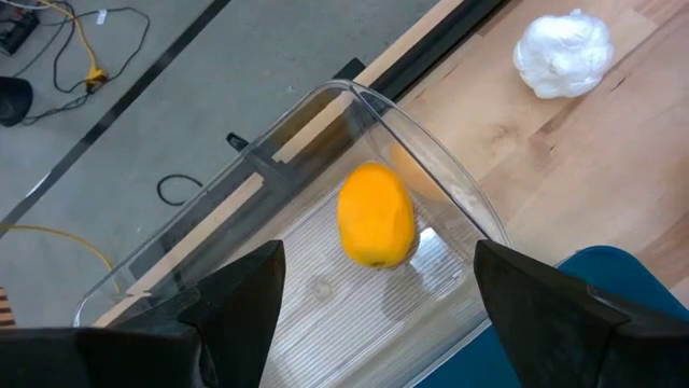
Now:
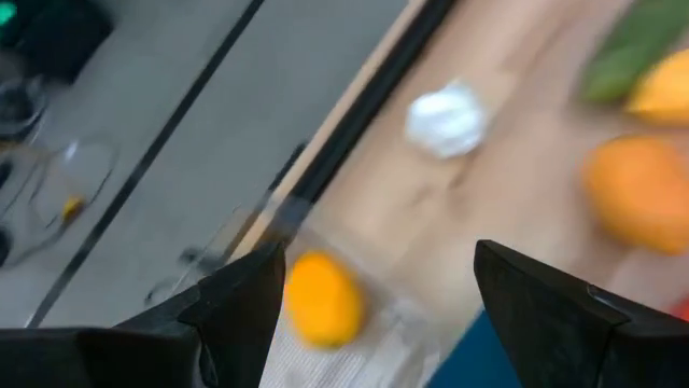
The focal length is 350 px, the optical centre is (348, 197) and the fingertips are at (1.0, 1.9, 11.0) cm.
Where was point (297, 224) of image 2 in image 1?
[374, 118]
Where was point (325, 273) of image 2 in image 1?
[387, 185]
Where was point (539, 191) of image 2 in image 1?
[648, 158]
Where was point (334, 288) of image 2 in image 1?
[394, 203]
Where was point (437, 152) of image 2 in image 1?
[541, 89]
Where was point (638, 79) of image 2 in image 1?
out of view
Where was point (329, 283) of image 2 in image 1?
[390, 198]
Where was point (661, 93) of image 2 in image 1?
out of view
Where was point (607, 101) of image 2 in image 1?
out of view
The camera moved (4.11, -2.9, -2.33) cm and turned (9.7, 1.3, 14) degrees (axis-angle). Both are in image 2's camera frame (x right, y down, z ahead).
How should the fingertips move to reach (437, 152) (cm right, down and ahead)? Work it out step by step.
Same point in image 1: (541, 89)
Lens distortion: small
Corrected for the turn = (541, 89) rotated by (-9.7, -1.3, -14) degrees = (499, 112)
Parallax in x = 499 - 437 = 62 px
Pixels from centre = 499 - 348 = 151 px
Depth = (focal length × move right - pixels from centre × move ahead) / parallax = (350 × 4.11 - 151 × (-2.33)) / 62 = (1438.5 - (-351.83)) / 62 = 1790.33 / 62 = 28.9 cm
Right of the camera = (x - centre x) × depth / focal length = (437 - 348) × 28.9 / 350 = 7.3 cm
Down from the camera = (y - centre y) × depth / focal length = (152 - 197) × 28.9 / 350 = -3.7 cm
From the fingertips = (right, down, depth) - fingertips = (7.3, -3.7, 28.9) - (1.0, 1.9, 11.0) = (6.3, -5.6, 17.9) cm
Between the fingers? no
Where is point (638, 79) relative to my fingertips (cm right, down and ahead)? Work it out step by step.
Same point in image 1: out of view, so can't triangulate
Estimated depth ≈ 24.3 cm
Right of the camera ≈ 20.5 cm
Down from the camera ≈ -8.4 cm
From the fingertips = (right, down, depth) - fingertips = (20.5, -8.4, 24.3) - (1.0, 1.9, 11.0) = (19.5, -10.3, 13.3) cm
Between the fingers? no
